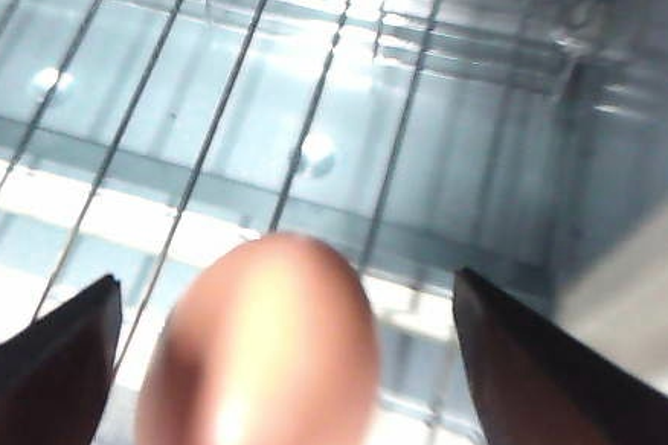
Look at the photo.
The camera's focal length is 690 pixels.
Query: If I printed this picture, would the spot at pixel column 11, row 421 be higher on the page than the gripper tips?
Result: No.
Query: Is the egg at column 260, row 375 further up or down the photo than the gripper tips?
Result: In the photo, the egg at column 260, row 375 appears further down.
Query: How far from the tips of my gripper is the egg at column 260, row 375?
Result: Looks like 0.7in.
